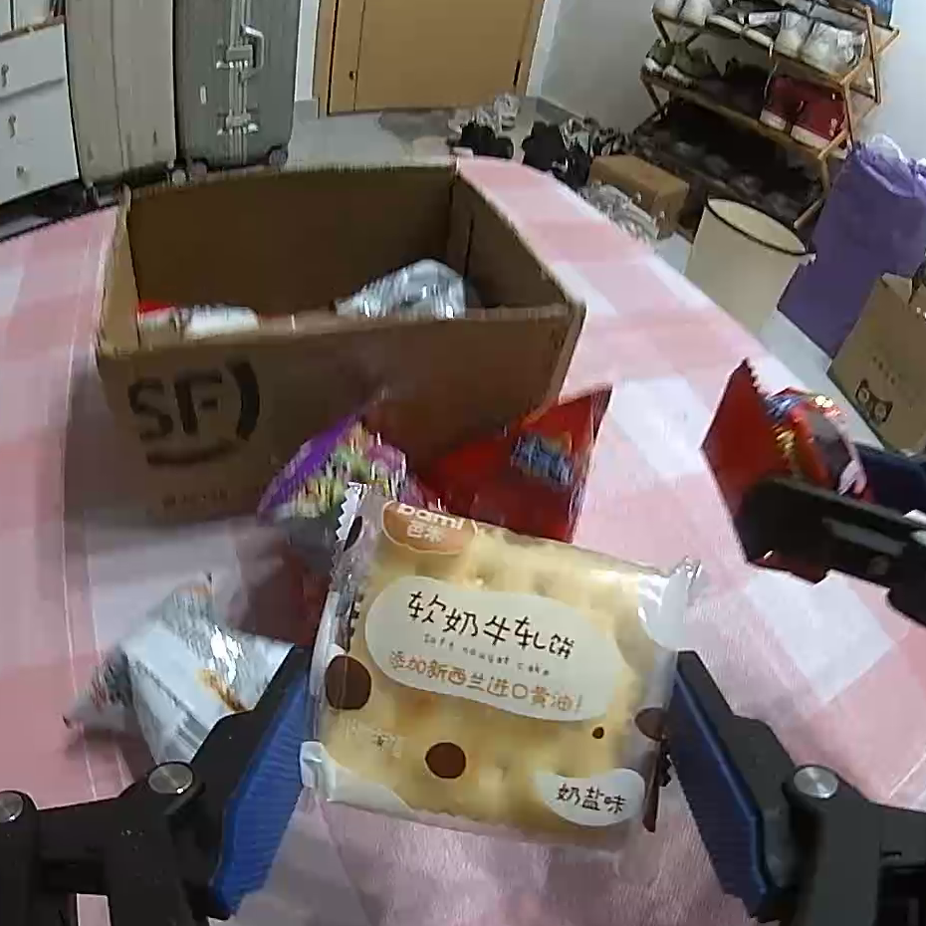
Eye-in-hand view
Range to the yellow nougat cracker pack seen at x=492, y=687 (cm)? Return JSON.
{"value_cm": 10.6}
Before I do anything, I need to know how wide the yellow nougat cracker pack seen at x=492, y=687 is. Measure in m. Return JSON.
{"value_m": 0.066}
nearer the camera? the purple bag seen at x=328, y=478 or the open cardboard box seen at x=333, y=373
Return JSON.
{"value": "purple bag"}
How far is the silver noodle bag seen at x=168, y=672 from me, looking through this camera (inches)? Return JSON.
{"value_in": 8.0}
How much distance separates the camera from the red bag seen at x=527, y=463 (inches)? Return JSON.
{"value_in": 12.6}
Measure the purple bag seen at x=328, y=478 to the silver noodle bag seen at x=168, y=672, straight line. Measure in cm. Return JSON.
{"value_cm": 10.0}
